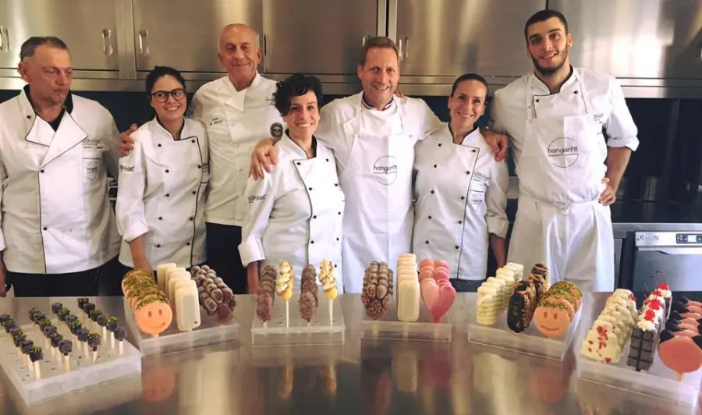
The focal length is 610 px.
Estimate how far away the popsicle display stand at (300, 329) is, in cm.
131.9
